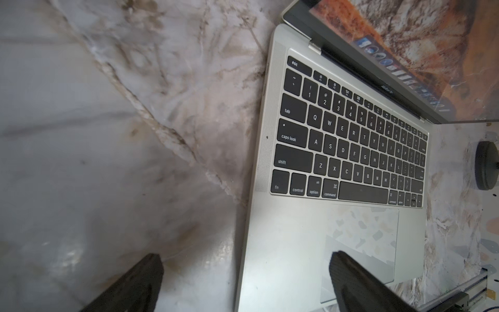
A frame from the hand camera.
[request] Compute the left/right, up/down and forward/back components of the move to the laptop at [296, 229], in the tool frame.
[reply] 41 mm right, then 23 mm down, then 42 mm forward
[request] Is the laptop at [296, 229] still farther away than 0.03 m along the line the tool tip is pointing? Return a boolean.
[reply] True
